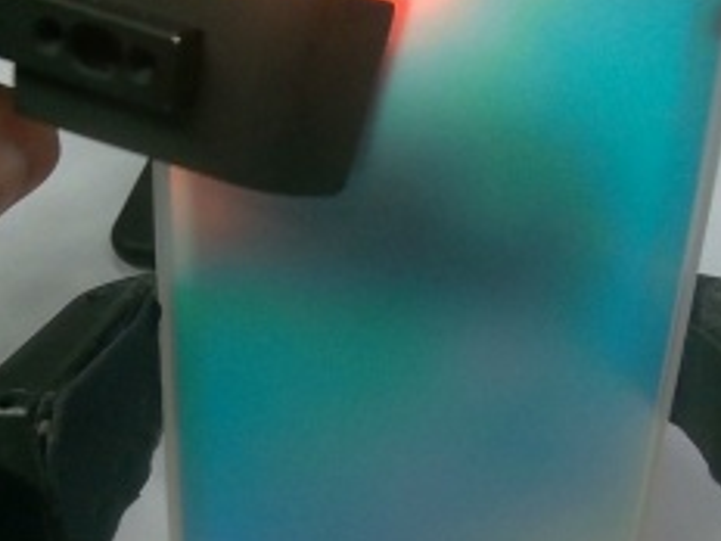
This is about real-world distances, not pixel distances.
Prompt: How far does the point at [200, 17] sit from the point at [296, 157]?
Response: 1.7 cm

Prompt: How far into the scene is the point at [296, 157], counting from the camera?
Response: 7.2 cm

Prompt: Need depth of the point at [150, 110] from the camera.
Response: 7.2 cm

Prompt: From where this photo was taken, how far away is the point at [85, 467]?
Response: 6.9 cm

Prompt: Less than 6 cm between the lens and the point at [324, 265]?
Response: no

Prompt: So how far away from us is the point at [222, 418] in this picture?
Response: 7.9 cm

